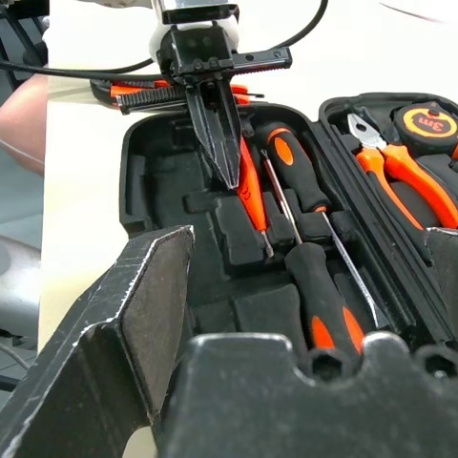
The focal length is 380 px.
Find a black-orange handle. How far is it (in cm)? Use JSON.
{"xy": [333, 326], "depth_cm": 18.6}
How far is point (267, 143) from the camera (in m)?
0.284
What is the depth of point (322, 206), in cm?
24.6
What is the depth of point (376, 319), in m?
0.197
